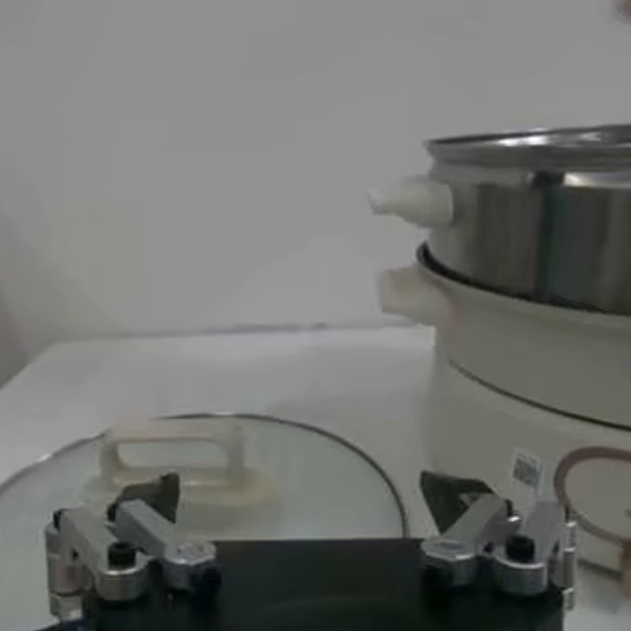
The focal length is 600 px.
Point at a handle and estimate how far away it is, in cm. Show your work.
Pixel: (161, 430)
Edge pixels: (101, 454), (242, 454)
Span in pixels = 242 - 101 = 141 px
Real span ≈ 8.9 cm
Depth = focal length * real span / span in pixels = 600 * 8.9 / 141 = 37.9 cm
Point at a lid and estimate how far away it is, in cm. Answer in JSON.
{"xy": [295, 478], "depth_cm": 43.0}
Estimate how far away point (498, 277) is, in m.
0.317
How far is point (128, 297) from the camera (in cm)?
74.0
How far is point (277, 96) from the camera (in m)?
0.650
